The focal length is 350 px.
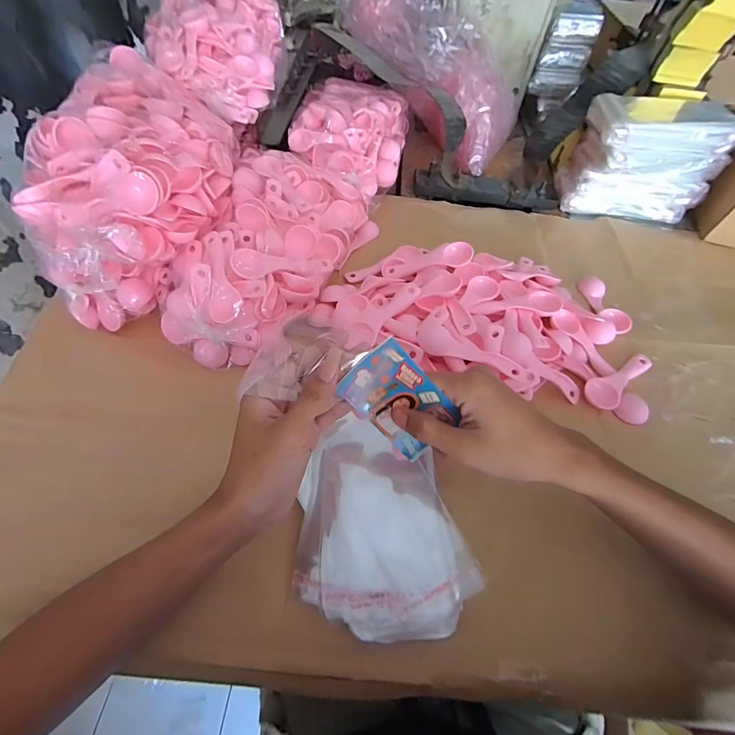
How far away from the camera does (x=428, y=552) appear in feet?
0.938

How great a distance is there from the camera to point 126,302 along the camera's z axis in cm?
39.5

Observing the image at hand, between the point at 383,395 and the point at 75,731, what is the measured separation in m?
1.302

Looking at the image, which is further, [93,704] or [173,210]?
[93,704]

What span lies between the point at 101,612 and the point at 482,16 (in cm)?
91.7

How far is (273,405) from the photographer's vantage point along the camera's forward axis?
25.4cm

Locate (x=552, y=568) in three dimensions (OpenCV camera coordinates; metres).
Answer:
(0.172, 0.186, 0.327)

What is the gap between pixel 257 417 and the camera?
9.78 inches

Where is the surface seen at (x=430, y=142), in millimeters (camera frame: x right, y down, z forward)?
(122, -436, 684)

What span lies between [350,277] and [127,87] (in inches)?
13.49

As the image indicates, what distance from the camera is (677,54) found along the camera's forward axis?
0.500m

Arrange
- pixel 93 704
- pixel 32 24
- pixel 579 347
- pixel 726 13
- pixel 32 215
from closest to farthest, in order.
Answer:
pixel 32 215 → pixel 579 347 → pixel 726 13 → pixel 32 24 → pixel 93 704

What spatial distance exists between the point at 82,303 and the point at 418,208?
48.6cm

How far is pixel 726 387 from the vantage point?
413 millimetres

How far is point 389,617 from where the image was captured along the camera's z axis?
0.858 feet

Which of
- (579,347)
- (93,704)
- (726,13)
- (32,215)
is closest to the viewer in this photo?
(32,215)

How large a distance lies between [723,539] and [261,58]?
0.743 meters

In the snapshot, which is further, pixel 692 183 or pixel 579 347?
pixel 692 183

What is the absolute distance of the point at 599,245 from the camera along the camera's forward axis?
0.545 meters

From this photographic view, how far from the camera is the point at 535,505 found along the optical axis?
327mm

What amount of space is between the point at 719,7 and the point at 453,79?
334mm

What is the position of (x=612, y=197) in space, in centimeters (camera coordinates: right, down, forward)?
(38.9, -27.0, 56.1)
